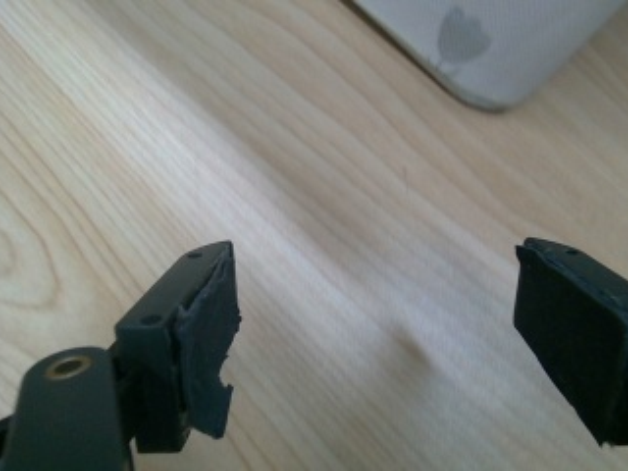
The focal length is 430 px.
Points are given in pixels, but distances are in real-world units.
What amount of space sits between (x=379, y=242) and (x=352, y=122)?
0.045 metres

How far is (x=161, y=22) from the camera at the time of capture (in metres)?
0.151

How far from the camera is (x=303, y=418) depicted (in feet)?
0.370

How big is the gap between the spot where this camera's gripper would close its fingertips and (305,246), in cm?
2.7

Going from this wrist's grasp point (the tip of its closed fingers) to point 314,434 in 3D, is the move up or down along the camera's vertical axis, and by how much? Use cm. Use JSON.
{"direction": "down", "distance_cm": 4.6}

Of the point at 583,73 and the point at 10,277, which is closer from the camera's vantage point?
the point at 10,277

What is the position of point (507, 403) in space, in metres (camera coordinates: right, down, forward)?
(0.058, 0.050, 0.124)

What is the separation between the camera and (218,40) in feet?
0.499

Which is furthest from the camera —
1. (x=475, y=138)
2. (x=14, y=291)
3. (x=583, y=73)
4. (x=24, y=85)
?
(x=583, y=73)

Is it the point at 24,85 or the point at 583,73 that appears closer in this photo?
the point at 24,85

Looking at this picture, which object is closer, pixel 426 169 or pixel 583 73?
pixel 426 169

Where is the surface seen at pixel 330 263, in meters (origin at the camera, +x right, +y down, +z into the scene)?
(0.005, 0.009, 0.129)

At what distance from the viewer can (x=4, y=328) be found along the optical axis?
0.107 meters

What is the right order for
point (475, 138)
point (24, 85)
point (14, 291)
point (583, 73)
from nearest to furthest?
point (14, 291) < point (24, 85) < point (475, 138) < point (583, 73)

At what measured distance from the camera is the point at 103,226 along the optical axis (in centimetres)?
12.0

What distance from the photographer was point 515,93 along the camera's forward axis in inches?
5.89

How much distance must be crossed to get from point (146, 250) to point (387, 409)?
80 millimetres

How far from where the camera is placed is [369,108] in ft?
0.504

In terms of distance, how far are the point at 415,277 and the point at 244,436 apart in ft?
0.218

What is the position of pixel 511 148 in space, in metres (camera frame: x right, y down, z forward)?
(0.076, -0.034, 0.160)

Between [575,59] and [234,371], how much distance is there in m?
0.195

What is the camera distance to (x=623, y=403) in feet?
0.211

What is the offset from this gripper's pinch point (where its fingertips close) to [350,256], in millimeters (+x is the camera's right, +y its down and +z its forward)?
(-5, 0, 20)

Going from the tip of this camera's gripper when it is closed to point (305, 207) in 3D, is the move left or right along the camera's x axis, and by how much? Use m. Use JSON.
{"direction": "left", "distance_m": 0.019}

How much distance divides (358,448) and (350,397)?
1.3 centimetres

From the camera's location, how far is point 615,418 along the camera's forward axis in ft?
0.214
